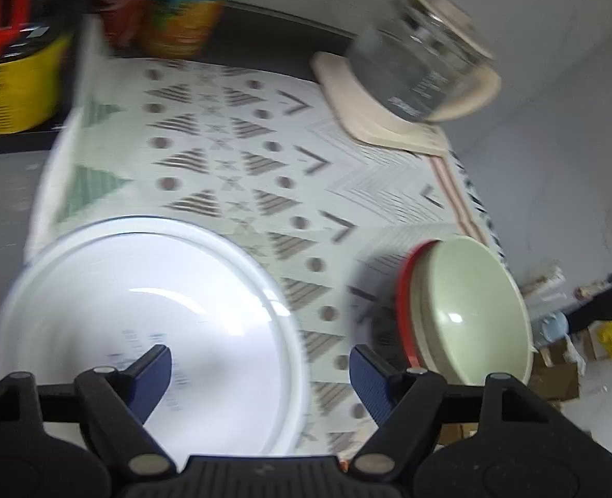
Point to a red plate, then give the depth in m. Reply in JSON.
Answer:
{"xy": [404, 303], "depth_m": 0.282}

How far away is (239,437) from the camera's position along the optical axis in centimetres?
23.7

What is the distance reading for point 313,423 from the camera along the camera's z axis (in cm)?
28.7

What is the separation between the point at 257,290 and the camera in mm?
275

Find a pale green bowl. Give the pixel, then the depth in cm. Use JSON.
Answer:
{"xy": [473, 308], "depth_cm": 35.9}

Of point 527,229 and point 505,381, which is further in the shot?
point 527,229

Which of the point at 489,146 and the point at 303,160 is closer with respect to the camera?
the point at 303,160

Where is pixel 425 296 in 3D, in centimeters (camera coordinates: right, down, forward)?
(8.7, 3.4, 27.0)

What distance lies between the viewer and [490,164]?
109.0cm

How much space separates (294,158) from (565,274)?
0.939m

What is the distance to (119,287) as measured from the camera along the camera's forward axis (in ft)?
0.789

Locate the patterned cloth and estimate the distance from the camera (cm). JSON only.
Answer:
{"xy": [245, 163], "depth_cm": 36.4}

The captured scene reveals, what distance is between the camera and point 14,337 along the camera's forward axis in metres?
0.176

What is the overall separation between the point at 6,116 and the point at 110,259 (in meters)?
0.140

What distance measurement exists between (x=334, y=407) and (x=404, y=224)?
0.237 metres

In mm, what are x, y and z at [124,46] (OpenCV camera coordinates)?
(-190, -223, 344)

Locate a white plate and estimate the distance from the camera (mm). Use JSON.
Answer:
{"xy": [142, 308], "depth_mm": 247}

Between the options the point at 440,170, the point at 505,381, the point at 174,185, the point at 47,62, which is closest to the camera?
the point at 505,381

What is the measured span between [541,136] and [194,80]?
0.996 meters

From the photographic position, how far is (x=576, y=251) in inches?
35.13

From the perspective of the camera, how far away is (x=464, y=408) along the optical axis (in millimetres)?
91
